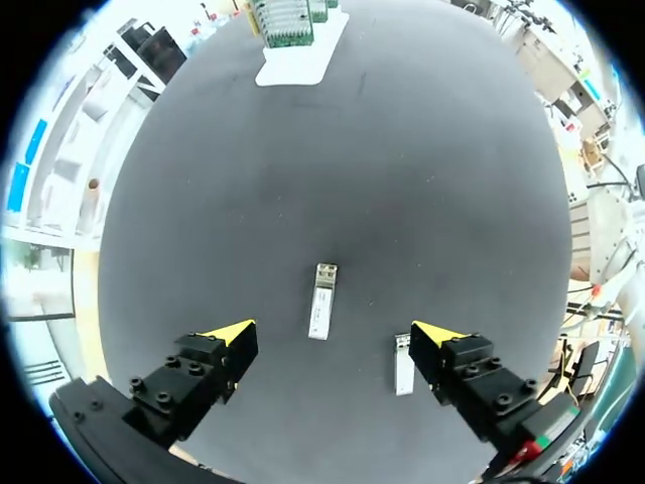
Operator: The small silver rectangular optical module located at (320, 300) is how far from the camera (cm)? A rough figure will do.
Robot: The small silver rectangular optical module located at (320, 300) sits about 15 cm away.
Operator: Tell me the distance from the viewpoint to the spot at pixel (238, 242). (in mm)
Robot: Estimated at 163 mm.
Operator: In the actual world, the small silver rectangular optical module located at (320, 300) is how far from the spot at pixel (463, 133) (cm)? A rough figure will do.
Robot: The distance is about 21 cm.
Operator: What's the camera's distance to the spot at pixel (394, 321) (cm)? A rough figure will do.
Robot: 15 cm.
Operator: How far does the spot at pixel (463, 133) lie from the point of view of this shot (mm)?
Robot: Estimated at 167 mm.
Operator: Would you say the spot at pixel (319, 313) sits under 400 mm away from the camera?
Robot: Yes
